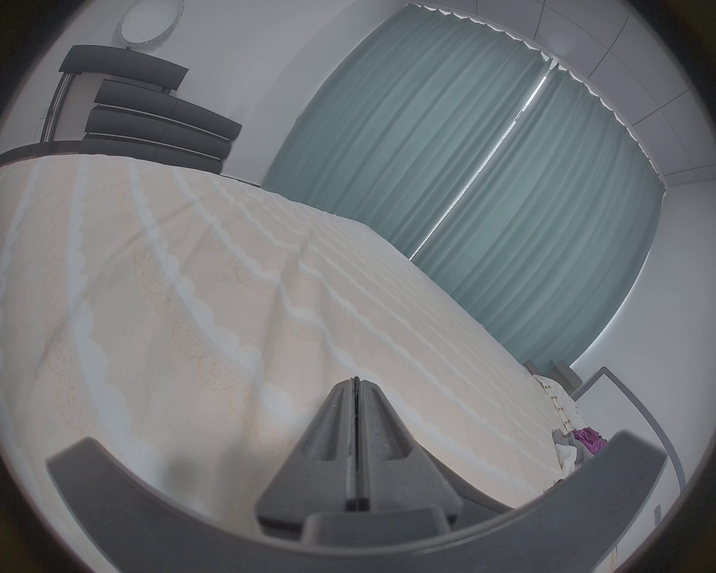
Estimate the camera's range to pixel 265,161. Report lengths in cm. 159.2 centimeters
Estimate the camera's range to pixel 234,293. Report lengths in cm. 13.9 centimeters
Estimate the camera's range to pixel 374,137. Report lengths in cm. 129.6 centimeters
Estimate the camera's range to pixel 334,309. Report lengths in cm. 20.8 centimeters
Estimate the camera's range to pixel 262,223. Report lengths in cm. 26.9 centimeters
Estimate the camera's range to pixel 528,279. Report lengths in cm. 110.2 centimeters
